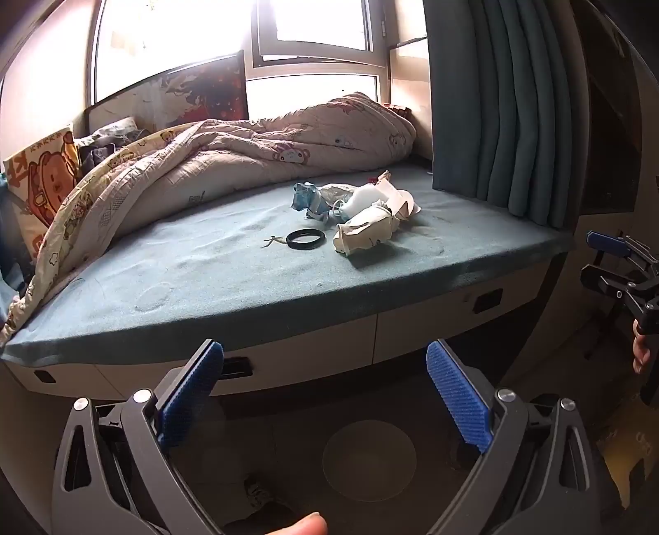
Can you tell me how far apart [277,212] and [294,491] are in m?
0.860

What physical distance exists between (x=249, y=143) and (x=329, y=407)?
37.94 inches

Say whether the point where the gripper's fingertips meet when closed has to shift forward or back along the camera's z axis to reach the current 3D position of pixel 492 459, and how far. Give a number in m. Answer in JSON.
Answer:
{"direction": "back", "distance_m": 0.090}

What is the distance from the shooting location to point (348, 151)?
67.9cm

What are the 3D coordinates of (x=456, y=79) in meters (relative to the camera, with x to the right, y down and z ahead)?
(0.286, -0.429, 0.379)

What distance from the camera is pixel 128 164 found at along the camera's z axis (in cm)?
44.5

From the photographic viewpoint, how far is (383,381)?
924mm

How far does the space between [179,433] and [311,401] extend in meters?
0.920

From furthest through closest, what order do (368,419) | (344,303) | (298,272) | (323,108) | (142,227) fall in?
1. (368,419)
2. (323,108)
3. (142,227)
4. (298,272)
5. (344,303)

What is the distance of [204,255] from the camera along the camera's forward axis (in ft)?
1.164

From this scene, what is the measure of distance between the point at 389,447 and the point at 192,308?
1.926 ft

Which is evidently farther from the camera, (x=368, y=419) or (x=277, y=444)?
(x=368, y=419)

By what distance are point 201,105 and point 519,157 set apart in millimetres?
1056

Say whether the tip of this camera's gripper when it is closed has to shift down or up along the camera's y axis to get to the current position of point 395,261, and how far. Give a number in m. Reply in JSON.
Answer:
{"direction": "up", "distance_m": 0.051}

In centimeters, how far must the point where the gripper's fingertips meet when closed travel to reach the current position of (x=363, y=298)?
14.9

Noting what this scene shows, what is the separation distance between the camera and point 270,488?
577 millimetres

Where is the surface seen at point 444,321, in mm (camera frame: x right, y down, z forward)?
(195, 78, 385)

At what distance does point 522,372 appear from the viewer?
78.8 cm

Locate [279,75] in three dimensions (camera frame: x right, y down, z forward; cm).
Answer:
(-18.9, -80.5, 78.0)

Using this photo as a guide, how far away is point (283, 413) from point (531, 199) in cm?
105.8

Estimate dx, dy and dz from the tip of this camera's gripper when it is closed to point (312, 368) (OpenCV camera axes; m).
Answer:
(-0.021, 0.105, 0.228)

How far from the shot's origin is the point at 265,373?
1.118 ft

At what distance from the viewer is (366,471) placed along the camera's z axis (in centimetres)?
48.2

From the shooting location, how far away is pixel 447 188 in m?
0.561

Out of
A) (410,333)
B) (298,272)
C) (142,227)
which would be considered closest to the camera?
(298,272)

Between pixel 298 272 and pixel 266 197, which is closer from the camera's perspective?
pixel 298 272

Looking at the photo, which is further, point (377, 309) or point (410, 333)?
point (410, 333)
